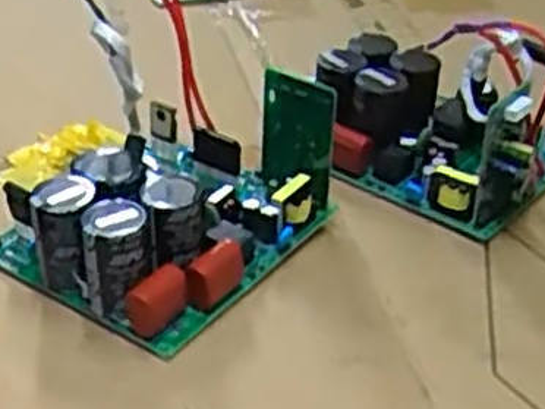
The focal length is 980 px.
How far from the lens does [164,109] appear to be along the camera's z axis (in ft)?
1.743

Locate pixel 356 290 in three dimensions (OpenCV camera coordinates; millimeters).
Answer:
(40, 41, 471)

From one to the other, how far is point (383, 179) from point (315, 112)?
9.0cm

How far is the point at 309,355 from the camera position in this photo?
0.432 metres

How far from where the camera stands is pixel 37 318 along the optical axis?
1.455ft

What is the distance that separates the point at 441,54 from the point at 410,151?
6.2 cm

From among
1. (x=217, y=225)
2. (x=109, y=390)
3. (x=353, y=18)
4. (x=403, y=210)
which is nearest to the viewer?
(x=109, y=390)

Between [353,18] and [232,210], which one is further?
[353,18]

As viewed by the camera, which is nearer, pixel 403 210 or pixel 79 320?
pixel 79 320

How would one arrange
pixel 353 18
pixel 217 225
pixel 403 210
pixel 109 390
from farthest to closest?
pixel 353 18, pixel 403 210, pixel 217 225, pixel 109 390

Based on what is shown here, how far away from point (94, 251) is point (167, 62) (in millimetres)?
136

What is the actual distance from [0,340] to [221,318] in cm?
9.9

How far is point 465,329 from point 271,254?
97 millimetres

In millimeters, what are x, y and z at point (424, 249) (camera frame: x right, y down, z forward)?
(78, 23, 510)

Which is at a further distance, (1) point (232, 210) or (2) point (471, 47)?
(2) point (471, 47)

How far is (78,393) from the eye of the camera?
1.337 feet

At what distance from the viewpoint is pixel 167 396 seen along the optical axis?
0.405m

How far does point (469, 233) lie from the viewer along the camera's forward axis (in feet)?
1.709

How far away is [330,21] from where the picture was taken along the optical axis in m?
0.758

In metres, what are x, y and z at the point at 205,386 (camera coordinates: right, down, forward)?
(-0.028, 0.076, 0.411)

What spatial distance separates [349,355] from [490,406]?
6.3cm

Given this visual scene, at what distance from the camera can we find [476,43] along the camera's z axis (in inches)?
21.78

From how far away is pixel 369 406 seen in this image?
40.9 cm
